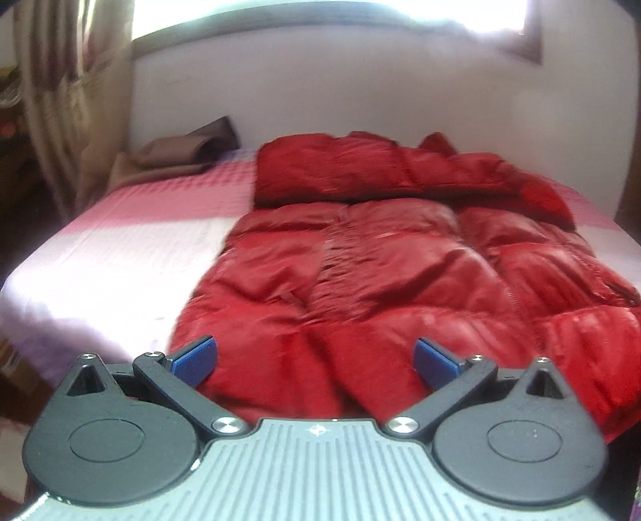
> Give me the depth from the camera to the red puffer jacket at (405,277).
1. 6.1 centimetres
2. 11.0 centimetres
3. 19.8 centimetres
3
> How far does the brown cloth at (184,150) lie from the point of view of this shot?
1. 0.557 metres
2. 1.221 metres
1
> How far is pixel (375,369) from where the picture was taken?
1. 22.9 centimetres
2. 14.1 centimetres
2
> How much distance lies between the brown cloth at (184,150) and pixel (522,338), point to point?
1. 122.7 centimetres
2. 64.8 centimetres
2
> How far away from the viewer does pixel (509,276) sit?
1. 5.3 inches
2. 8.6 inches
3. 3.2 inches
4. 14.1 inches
2
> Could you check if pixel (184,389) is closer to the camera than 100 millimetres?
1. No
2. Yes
2
